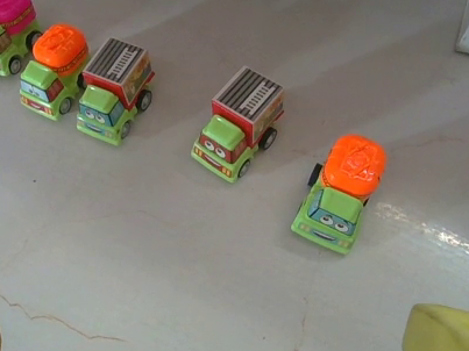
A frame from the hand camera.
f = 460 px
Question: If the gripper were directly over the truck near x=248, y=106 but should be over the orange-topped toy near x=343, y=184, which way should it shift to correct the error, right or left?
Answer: Right.

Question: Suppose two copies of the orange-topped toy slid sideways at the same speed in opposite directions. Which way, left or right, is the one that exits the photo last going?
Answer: Left.

